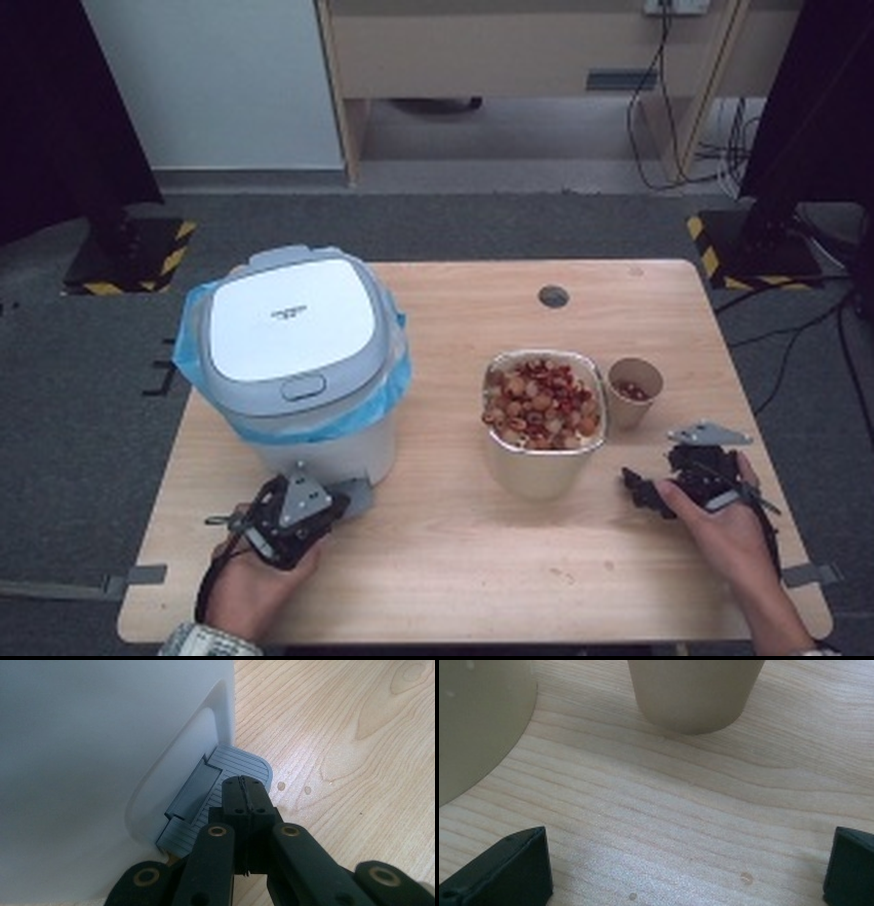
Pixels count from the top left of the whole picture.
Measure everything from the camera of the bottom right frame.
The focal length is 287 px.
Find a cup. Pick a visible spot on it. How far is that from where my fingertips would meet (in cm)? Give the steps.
Where the fingertips would meet: pixel (685, 841), depth ≈ 11.2 cm
Cup: pixel (694, 693), depth ≈ 10.5 cm
Forward = object depth − fingertip depth = 10.5 − 11.2 = -0.7 cm
Right of the fingertips ≈ 0.3 cm
Down from the fingertips ≈ -5.4 cm
Distance = √(forward² + right² + down²) = √((-0.7)² + 0.3² + (-5.4)²) = 5.5 cm
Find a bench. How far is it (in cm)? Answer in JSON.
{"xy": [700, 812], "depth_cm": 10.9}
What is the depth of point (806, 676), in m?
0.144
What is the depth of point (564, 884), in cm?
9.7
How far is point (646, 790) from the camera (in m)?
0.114
